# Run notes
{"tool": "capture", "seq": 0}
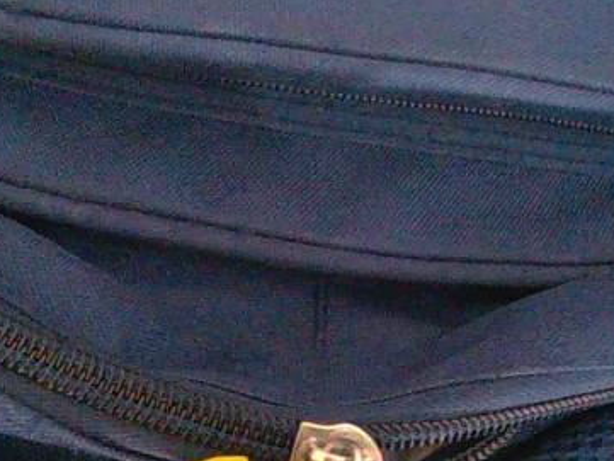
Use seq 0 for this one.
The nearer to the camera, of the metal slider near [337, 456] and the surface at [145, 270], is the metal slider near [337, 456].
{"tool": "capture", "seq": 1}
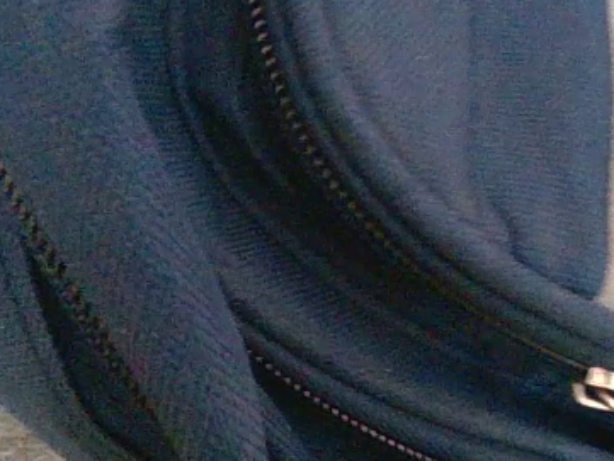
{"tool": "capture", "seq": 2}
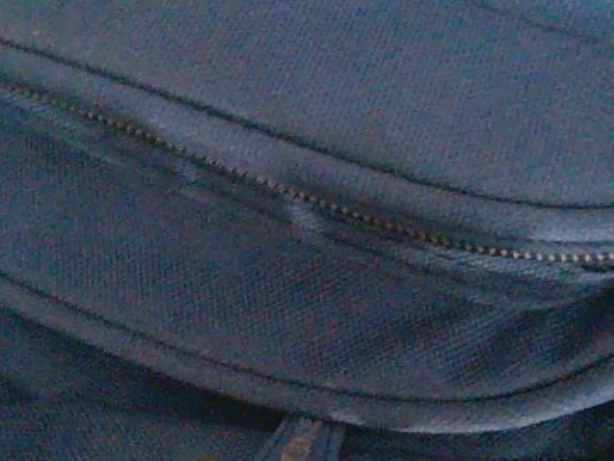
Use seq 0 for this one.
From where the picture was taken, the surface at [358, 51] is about 12.0 cm away.
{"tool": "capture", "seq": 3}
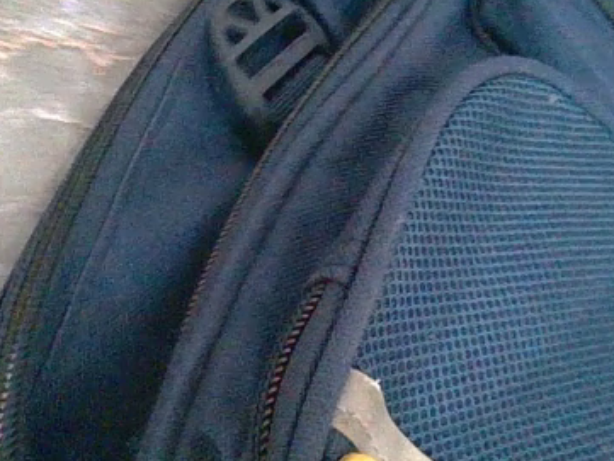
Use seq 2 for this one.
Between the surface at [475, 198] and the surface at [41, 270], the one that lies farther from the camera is the surface at [41, 270].
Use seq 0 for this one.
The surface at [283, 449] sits 10.2 cm from the camera.
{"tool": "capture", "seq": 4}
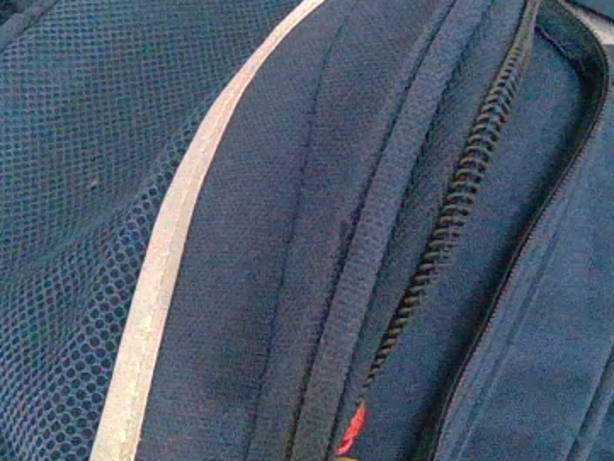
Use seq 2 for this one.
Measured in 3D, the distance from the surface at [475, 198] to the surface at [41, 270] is 7.2 cm.
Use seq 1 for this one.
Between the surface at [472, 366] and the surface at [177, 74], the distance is 6.4 cm.
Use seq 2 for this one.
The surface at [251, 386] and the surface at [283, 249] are 2.3 cm apart.
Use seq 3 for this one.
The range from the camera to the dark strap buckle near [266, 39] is 16.4 cm.
